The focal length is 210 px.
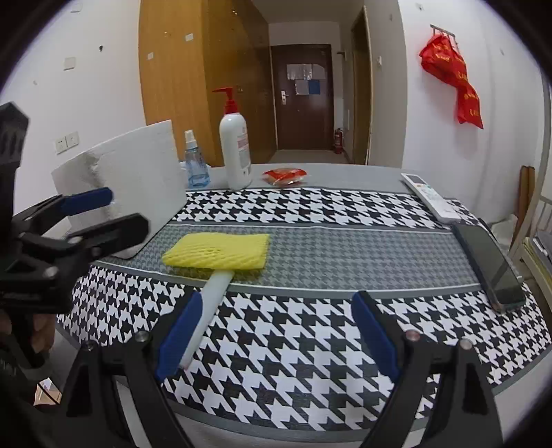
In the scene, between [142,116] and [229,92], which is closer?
[229,92]

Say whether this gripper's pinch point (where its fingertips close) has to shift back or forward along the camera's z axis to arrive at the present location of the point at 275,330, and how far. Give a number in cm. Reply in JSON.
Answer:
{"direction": "forward", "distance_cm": 3.1}

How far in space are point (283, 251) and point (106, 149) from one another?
25.0cm

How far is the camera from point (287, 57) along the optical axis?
2.664 m

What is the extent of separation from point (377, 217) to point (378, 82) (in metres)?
1.718

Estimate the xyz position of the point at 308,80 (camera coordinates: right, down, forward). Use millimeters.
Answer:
(550, -2636, 2881)

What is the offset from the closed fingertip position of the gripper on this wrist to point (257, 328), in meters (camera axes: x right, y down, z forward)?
(-0.017, 0.041, 0.033)

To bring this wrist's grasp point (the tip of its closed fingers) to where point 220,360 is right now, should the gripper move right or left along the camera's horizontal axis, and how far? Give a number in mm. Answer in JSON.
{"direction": "left", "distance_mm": 44}

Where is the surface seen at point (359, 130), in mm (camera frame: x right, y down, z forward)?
(1065, -1330, 2323)

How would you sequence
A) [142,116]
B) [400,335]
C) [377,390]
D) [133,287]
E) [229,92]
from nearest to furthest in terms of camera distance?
[400,335], [377,390], [133,287], [229,92], [142,116]

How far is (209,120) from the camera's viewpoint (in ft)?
4.112

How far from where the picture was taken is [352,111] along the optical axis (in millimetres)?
2349

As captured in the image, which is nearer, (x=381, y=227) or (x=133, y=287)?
(x=133, y=287)

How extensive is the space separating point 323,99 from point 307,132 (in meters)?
0.695

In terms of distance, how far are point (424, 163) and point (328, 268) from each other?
4.375ft

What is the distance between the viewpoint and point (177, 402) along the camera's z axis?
10.5 centimetres

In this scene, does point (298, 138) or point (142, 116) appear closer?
point (142, 116)

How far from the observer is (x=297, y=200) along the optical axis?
1.131 feet

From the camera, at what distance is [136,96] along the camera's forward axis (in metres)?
1.081

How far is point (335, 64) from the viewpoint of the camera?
2616 millimetres

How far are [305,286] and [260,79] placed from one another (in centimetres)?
302.5

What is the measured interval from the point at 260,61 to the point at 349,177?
2.932m

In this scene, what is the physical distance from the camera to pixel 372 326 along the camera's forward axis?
3.27 inches

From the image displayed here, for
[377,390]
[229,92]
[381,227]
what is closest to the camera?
[377,390]

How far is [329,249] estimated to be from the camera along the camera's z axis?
0.777 feet

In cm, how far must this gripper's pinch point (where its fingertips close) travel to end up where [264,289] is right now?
7.1

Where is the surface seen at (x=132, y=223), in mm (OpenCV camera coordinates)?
(-81, -6, 99)
